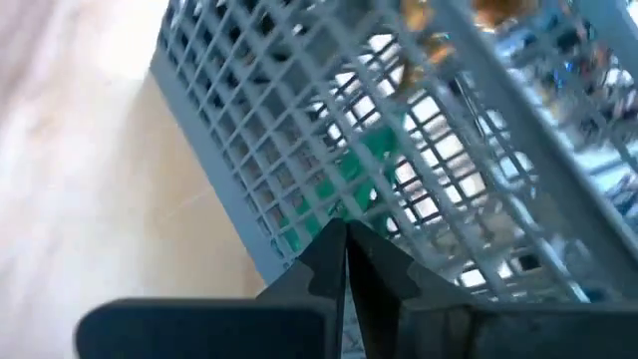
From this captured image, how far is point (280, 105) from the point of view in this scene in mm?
124

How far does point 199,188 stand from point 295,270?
0.102m

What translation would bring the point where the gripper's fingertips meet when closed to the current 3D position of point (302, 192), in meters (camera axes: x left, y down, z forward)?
(0.016, -0.013, 0.014)

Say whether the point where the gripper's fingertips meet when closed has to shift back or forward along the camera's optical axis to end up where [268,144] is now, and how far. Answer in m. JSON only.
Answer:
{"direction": "forward", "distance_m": 0.023}

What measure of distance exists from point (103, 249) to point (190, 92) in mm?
78

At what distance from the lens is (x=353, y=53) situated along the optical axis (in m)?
0.099

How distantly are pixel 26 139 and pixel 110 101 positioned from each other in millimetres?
37

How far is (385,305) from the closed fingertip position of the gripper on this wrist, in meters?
0.043

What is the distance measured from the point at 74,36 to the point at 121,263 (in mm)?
110

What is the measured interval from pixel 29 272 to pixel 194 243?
55 millimetres

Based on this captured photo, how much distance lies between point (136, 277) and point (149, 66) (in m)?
0.108

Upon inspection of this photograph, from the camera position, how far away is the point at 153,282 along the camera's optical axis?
0.411 feet

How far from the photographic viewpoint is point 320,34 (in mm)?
103

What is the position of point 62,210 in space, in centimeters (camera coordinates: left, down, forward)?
(9.3, 1.2, 11.7)

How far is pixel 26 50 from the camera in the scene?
0.135 m

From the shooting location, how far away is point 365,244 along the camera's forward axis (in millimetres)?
84

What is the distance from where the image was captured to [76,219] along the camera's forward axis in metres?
0.119

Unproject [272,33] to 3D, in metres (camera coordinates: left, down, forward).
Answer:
(0.016, -0.051, 0.114)

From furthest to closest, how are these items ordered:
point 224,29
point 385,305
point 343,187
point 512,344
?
point 224,29
point 343,187
point 385,305
point 512,344

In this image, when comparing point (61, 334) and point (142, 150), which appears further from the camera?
point (142, 150)

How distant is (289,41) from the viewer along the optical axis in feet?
0.360

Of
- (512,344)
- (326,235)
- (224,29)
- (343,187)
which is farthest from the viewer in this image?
(224,29)

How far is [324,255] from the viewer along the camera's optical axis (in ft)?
0.250

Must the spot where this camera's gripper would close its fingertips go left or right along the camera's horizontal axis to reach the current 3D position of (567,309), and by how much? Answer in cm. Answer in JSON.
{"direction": "right", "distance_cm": 1.7}

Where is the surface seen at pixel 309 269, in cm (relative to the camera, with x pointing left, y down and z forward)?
(0.2, 2.0, 6.9)

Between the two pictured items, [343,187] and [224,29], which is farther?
[224,29]

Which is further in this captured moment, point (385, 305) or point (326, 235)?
point (326, 235)
